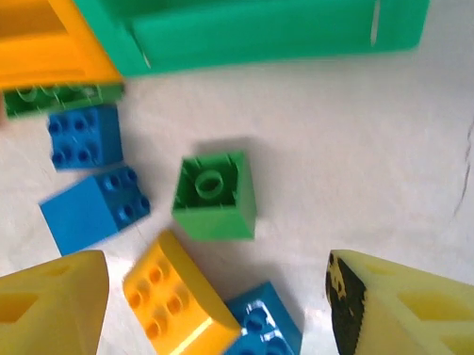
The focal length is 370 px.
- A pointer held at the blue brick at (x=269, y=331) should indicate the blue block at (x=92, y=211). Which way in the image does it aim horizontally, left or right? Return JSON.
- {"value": "left"}
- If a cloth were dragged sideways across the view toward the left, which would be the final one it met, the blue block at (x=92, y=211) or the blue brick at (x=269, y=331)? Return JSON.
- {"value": "the blue block"}
